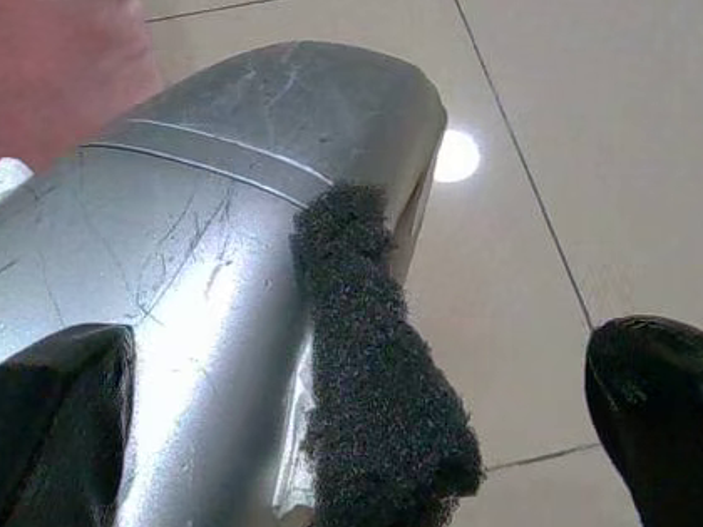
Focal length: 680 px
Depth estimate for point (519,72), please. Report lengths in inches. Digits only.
29.3
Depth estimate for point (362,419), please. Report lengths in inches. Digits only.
4.4
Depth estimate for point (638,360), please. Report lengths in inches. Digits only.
3.6
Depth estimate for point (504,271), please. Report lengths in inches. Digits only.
24.8
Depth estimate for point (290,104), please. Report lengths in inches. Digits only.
7.3
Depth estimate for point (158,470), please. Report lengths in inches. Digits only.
3.9
